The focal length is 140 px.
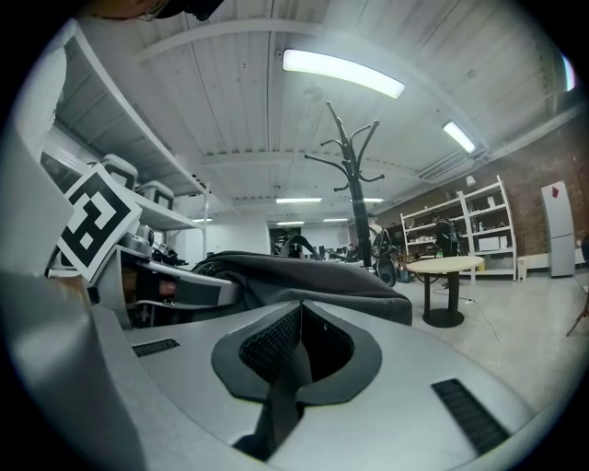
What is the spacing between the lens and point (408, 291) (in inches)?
95.08

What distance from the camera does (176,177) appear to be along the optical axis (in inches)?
37.49

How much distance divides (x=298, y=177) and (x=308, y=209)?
1.349m

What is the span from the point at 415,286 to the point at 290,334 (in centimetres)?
376.7

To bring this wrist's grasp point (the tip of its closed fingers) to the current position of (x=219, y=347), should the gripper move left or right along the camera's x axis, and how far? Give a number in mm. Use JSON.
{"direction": "left", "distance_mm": 30}

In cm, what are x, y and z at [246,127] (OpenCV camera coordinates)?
(-74.2, -146.9, 153.3)

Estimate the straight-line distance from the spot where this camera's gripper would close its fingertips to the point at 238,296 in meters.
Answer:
0.067

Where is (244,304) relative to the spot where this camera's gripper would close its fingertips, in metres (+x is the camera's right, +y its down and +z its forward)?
(-0.054, 0.023, 0.029)

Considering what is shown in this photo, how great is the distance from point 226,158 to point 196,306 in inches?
100.64

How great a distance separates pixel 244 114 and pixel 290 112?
576 mm

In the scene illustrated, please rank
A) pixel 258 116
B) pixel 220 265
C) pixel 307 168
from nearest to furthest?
1. pixel 220 265
2. pixel 258 116
3. pixel 307 168

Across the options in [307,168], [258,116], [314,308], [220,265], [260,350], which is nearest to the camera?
[260,350]

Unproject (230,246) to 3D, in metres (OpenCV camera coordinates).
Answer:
(-2.159, 0.333, 3.985)

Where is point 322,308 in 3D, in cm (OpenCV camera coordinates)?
(1.5, 5.1, 9.0)

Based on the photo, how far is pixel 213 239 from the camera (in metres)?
3.914

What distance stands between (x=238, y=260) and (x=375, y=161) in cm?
323.9

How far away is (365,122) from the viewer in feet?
5.076

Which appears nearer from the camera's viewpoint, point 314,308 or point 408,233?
point 314,308

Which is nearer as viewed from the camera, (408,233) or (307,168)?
(307,168)

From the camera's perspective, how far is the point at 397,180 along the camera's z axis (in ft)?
9.859

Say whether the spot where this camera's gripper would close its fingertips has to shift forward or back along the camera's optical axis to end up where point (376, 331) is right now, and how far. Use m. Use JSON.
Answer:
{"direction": "back", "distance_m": 0.046}

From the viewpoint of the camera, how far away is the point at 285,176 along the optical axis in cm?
286.0

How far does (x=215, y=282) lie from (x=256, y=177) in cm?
307.7

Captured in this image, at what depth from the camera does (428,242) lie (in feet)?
9.395

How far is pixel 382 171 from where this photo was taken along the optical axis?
8.422 feet

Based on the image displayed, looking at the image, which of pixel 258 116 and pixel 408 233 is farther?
pixel 408 233

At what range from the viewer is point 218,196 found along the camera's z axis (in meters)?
2.876
